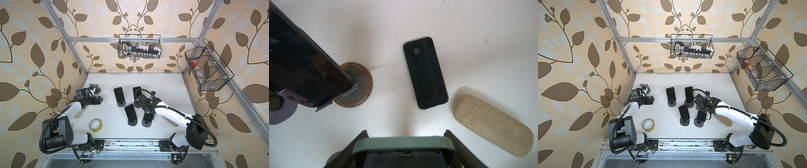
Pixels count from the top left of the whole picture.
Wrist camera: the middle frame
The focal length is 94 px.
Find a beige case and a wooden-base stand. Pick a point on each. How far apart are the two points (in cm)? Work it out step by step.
Beige case: pixel (493, 125), depth ≈ 17.2 cm
Wooden-base stand: pixel (355, 86), depth ≈ 15.0 cm
Difference in the image plane ≈ 25.1 cm
Depth difference = 17.2 − 15.0 = 2.2 cm
Total distance = √(difference in the image plane² + depth difference²) = √(25.1² + 2.2²) = 25.2 cm
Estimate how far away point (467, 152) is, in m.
0.065
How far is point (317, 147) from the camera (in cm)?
19.6
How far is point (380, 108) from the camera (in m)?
0.207
